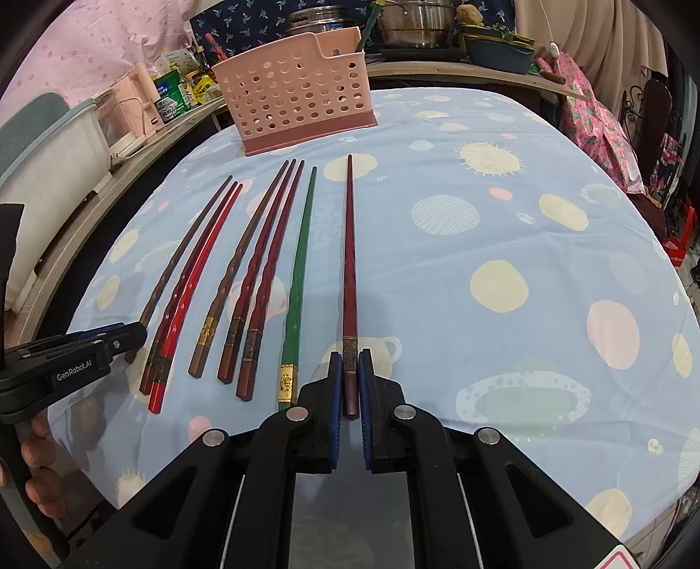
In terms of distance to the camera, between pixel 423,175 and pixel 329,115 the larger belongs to pixel 329,115.
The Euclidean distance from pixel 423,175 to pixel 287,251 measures 13.1 cm.
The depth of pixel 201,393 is 13.2 cm.
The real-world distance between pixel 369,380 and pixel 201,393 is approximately 10.5 cm.
